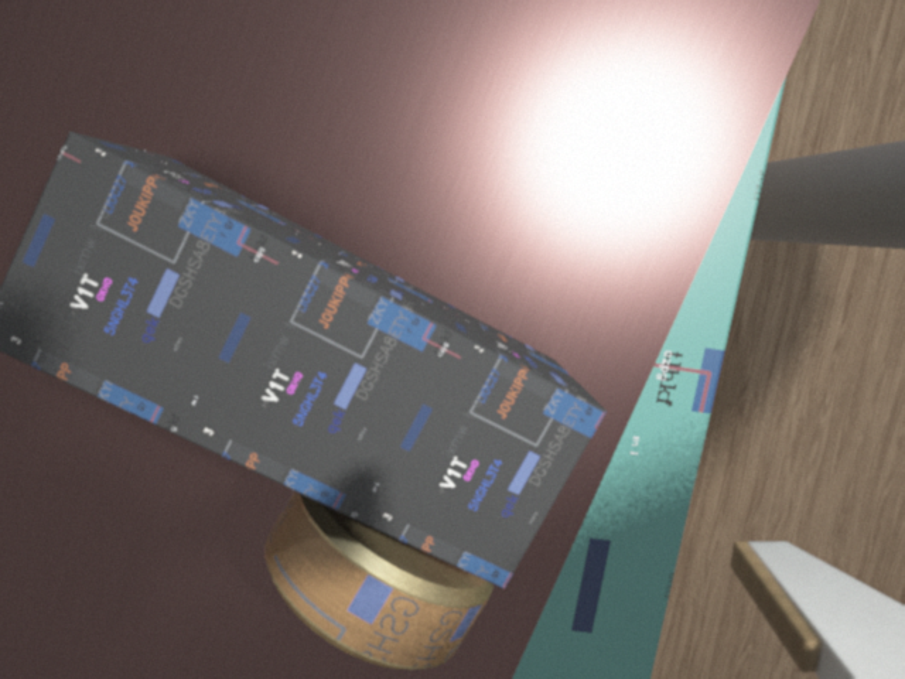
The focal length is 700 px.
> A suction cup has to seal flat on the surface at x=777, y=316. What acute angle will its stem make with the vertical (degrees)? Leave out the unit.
0
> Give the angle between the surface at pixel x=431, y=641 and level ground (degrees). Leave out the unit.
33
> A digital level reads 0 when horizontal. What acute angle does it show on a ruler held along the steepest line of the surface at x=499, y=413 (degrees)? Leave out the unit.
0
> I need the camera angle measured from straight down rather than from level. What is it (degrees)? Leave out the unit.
10
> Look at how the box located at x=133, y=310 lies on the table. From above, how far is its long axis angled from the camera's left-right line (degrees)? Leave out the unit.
28
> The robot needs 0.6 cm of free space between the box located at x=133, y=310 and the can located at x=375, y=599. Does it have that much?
Yes
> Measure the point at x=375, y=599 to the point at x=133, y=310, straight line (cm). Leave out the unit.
11.9
